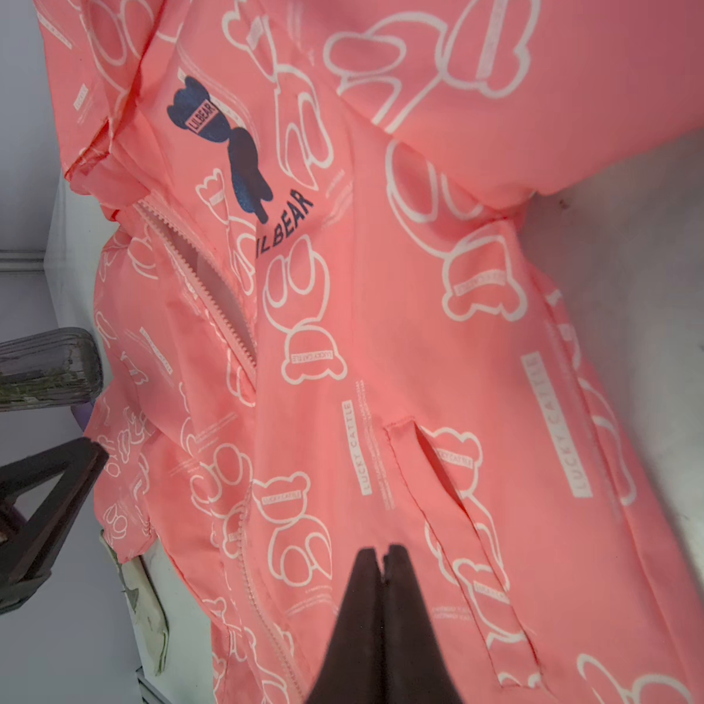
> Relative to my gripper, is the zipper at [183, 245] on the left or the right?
Looks like left.
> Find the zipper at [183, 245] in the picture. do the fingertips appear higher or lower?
In the picture, the fingertips appear lower than the zipper at [183, 245].
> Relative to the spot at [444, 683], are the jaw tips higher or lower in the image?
In the image, the jaw tips appear higher than the spot at [444, 683].
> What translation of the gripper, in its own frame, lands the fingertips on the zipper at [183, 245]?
The gripper should go 14.2 cm left, 2.3 cm up and 21.8 cm forward.
